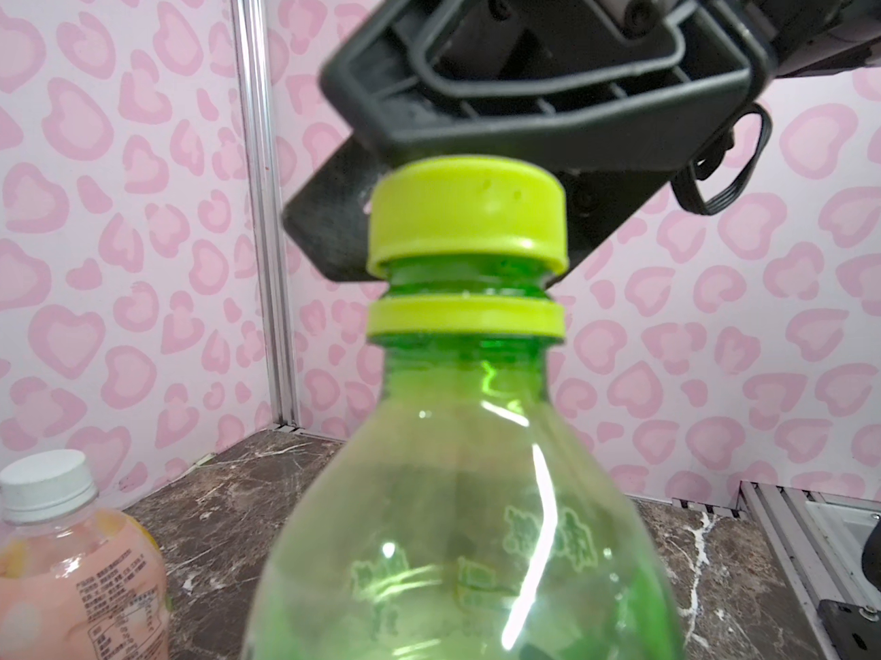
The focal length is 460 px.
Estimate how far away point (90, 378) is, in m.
0.52
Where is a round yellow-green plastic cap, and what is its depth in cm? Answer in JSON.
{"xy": [465, 211], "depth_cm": 6.0}
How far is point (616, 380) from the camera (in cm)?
64.6
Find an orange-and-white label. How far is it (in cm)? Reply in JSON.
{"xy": [73, 612], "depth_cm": 19.3}
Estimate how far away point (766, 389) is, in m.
0.59
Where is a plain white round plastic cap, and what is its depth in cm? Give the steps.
Pixel: (47, 481)
Edge pixels: (36, 454), (54, 518)
Span in pixels = sqrt((54 - 36)**2 + (518 - 454)**2) = 66 px
Real span ~ 3.0 cm
Distance from the camera = focal length * real span / span in pixels = 460 * 3.0 / 66 = 20.9 cm
